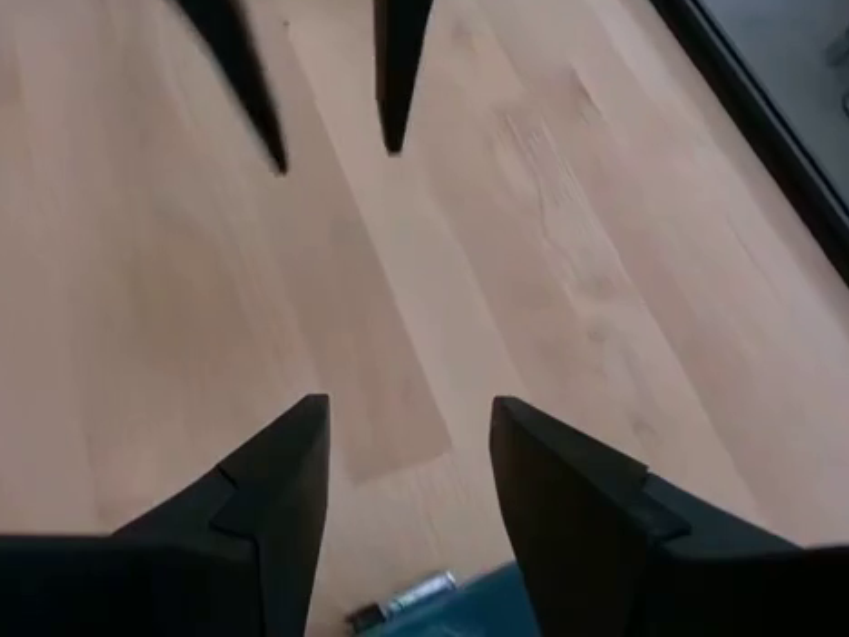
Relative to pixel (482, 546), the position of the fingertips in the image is higher.
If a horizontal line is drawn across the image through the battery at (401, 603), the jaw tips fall above it.
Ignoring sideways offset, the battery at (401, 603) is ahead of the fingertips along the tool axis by 7.1 cm.
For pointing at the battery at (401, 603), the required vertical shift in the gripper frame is down.
